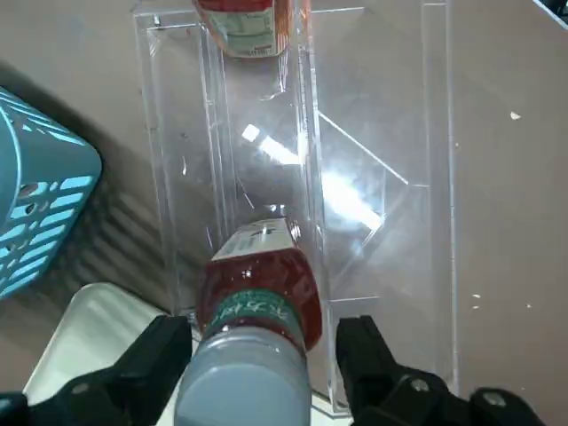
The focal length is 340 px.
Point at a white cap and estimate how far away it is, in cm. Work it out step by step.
Position in the image: (245, 376)
Edge pixels: (184, 376), (307, 376)
Apparent size = 307 - 184 = 123 px
Actual size ~ 3.7 cm
Distance = focal length * actual size / apparent size = 340 * 3.7 / 123 = 10.2 cm
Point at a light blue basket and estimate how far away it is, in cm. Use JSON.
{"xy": [50, 169], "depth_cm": 24.9}
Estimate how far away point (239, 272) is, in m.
0.162
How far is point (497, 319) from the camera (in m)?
0.385
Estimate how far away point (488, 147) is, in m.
0.361
